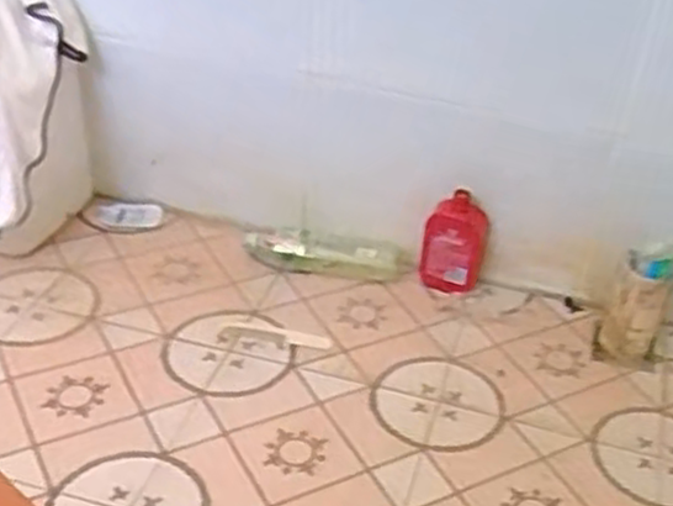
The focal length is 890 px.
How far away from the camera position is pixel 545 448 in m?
1.091

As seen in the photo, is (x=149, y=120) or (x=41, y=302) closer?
(x=41, y=302)

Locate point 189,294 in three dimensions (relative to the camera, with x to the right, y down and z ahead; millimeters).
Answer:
(-213, 62, 1314)

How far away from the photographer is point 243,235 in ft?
4.555

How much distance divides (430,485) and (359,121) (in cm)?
60.4

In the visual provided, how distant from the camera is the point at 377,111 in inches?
54.58

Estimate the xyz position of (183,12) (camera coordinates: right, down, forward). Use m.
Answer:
(-0.230, -0.360, 1.411)

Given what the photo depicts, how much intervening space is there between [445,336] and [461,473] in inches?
10.01

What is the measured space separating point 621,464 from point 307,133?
0.696 metres

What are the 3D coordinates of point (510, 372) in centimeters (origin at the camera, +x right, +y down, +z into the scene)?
(24.1, 16.4, 120.2)

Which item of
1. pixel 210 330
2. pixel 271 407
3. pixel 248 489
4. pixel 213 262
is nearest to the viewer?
pixel 248 489

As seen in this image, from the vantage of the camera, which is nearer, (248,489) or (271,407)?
(248,489)

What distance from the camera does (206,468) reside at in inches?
41.12

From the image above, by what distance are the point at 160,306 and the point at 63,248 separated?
7.76 inches

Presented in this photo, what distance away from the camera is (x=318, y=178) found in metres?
1.443

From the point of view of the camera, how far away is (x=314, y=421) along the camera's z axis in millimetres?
1113

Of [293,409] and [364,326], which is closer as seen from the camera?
[293,409]

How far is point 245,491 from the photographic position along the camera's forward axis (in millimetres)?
1018

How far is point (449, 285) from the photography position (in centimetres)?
131.4

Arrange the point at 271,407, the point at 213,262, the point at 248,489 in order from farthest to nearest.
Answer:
the point at 213,262
the point at 271,407
the point at 248,489

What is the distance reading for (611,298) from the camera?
4.111 ft

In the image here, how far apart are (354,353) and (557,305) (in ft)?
1.085

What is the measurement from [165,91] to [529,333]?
68.5 centimetres
